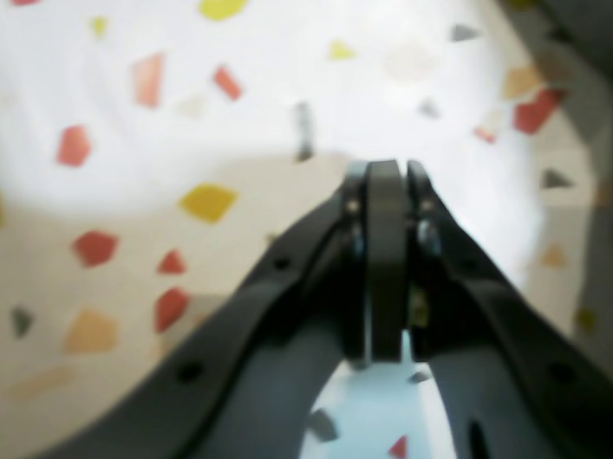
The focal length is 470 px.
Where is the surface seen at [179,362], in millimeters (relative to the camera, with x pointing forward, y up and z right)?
(71, -19, -18)

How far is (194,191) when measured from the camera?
0.415 ft

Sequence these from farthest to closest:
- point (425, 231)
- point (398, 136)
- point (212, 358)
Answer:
1. point (398, 136)
2. point (425, 231)
3. point (212, 358)

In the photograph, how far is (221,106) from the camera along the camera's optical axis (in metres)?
0.12

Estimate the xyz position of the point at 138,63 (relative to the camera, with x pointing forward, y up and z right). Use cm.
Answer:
(12.3, 4.1, -4.1)

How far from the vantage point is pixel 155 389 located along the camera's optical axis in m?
0.07

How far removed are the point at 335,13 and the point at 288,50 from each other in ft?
0.05

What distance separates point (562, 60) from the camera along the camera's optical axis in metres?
0.12

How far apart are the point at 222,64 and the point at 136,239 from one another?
0.163 ft

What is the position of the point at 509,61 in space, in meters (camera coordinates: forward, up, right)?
(0.116, 0.044, 0.053)

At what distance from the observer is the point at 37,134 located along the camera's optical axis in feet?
0.42

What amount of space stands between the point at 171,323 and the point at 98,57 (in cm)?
6.9

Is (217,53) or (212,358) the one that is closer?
(212,358)

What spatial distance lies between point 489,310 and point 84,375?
0.11m

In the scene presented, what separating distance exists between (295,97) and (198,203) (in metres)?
0.04

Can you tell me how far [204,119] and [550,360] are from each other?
0.10 meters

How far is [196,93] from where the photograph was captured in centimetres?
12.3

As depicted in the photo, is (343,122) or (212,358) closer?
(212,358)

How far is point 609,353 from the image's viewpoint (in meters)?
0.12

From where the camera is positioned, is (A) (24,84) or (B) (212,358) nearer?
(B) (212,358)

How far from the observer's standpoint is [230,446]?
0.07 meters

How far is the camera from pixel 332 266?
0.306 ft

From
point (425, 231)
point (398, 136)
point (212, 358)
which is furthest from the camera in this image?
point (398, 136)
